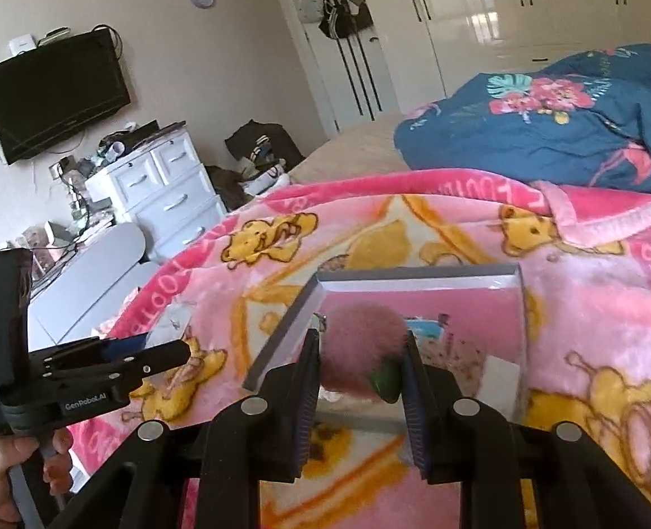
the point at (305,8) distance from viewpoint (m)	2.7
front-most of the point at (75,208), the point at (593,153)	point at (593,153)
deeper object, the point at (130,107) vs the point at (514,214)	point at (130,107)
